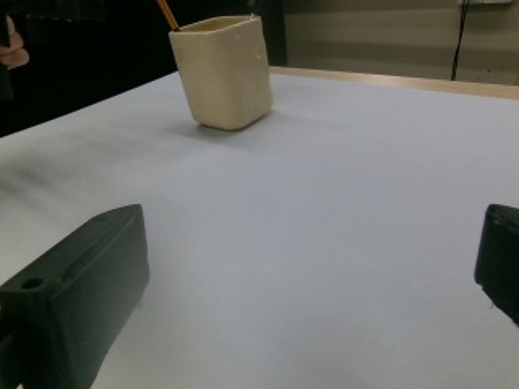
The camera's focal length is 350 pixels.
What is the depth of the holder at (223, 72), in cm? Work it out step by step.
Real size: about 9.4 cm
Edge pixels: (184, 82), (267, 64)
Apparent size = sqrt((267 - 184)^2 + (82 - 64)^2) = 85 px
Distance = focal length * real size / apparent size = 350 * 9.4 / 85 = 38.7 cm
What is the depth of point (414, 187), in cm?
27.1
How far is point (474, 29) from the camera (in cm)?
126.8
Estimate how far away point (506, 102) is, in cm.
36.9
